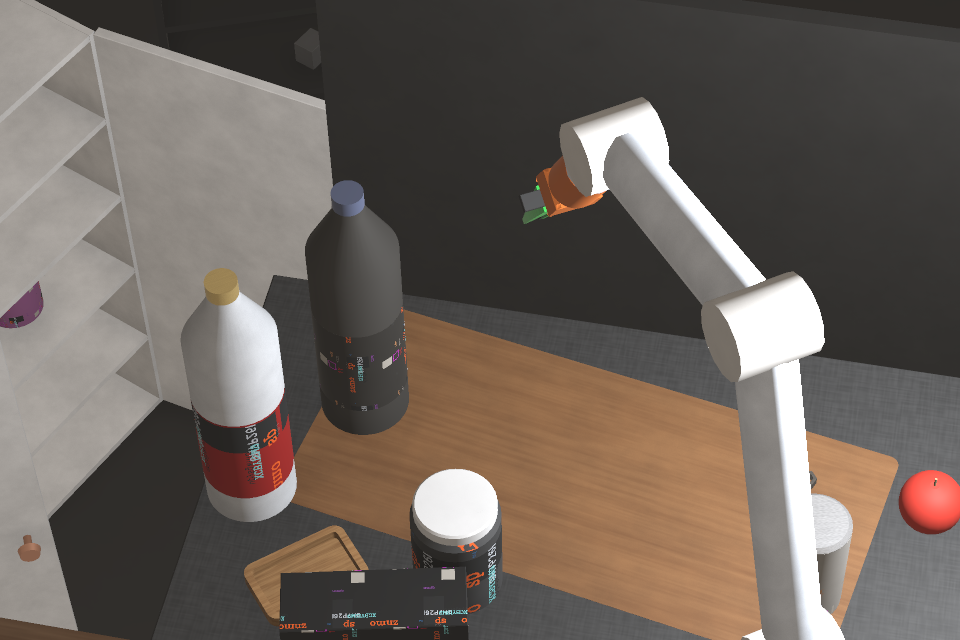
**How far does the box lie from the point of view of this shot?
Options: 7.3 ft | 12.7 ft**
7.3 ft

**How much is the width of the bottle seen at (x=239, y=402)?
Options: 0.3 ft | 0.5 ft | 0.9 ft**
0.3 ft

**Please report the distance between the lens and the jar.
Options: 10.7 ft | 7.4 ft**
7.4 ft

